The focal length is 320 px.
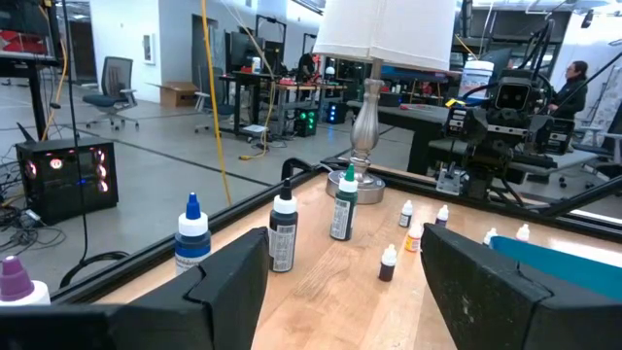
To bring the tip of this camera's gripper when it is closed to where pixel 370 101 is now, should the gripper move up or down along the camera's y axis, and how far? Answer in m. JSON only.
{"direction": "up", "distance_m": 0.171}

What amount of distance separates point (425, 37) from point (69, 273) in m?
1.61

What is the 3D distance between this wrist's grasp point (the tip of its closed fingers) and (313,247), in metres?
0.37

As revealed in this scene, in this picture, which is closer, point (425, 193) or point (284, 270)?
point (284, 270)

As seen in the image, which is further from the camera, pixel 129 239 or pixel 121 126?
pixel 121 126

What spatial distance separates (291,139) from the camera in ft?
16.12

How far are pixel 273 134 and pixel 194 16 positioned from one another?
288.4cm

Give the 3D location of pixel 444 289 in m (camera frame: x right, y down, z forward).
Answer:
(0.037, 0.031, 0.089)

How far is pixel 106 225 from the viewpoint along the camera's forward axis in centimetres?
204.4

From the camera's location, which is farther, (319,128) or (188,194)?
(319,128)

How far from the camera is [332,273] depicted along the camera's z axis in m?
0.41

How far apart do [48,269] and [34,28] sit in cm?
179.0

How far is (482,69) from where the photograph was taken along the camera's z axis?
129.1cm

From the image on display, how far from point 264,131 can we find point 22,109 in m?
3.07

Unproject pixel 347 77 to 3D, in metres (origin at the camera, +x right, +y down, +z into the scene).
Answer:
(0.524, -1.572, 4.889)

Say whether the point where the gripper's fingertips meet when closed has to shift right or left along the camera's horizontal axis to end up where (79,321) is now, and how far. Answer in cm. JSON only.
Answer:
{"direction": "left", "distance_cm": 3.7}

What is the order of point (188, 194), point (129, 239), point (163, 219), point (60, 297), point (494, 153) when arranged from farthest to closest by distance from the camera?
point (188, 194) > point (163, 219) > point (129, 239) > point (494, 153) > point (60, 297)

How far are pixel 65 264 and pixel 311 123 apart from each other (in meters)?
3.84

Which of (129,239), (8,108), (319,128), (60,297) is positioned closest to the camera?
(60,297)

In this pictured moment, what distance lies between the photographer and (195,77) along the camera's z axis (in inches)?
232.18

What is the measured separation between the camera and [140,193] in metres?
2.54

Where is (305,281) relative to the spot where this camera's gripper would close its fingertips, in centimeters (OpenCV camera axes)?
(-2.0, 10.7, 27.6)

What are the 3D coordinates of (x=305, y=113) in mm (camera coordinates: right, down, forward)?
(-126, -1018, 4927)

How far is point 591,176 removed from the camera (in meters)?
3.91

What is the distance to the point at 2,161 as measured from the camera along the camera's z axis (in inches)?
105.04

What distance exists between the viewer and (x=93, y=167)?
2.18 m

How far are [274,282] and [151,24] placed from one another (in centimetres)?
612.6
